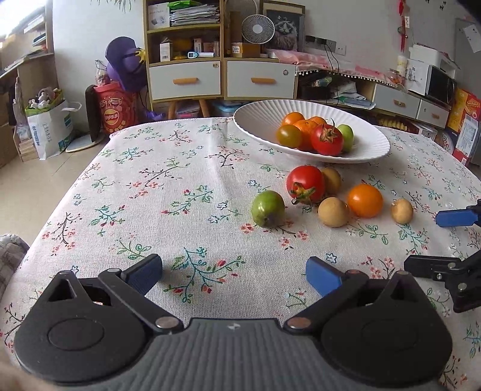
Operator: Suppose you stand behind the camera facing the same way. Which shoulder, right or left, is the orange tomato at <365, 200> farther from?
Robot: left
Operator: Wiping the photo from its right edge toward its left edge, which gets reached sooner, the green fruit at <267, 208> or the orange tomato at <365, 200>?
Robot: the orange tomato
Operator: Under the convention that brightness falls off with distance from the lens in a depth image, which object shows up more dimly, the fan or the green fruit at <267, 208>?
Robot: the fan
